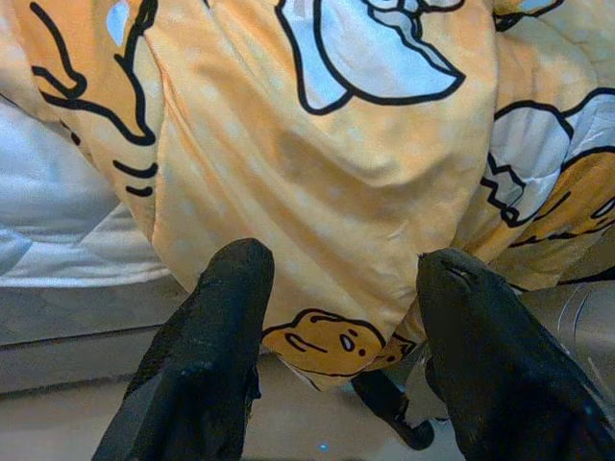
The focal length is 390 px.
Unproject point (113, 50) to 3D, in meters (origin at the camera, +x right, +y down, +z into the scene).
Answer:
(-0.132, -0.121, 0.257)

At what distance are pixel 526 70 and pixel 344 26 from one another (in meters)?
0.171

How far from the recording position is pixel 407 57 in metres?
0.299

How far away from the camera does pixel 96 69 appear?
252mm

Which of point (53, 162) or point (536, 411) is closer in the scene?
point (536, 411)

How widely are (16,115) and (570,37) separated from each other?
472 mm

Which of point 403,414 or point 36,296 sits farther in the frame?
point 403,414

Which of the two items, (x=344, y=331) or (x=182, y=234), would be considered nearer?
(x=182, y=234)

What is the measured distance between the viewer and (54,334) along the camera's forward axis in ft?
1.606

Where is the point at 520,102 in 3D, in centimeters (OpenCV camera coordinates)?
(18.2, -11.4, 33.9)

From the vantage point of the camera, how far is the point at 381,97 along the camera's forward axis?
292mm

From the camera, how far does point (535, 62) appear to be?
347 millimetres

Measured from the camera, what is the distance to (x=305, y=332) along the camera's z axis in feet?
1.281

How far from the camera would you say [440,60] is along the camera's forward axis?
0.306m

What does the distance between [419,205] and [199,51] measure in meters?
0.201

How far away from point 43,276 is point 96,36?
0.213 metres

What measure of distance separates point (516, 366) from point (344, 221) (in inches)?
9.82

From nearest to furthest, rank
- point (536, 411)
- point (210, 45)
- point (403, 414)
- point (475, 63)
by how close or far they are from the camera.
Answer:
point (536, 411)
point (210, 45)
point (475, 63)
point (403, 414)

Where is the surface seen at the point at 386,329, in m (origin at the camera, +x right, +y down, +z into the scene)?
(0.074, 0.097, 0.388)

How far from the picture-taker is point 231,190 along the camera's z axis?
0.281 m

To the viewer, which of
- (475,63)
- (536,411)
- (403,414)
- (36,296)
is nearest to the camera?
(536,411)

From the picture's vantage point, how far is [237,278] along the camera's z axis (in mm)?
79

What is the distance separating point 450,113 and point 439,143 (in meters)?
0.025
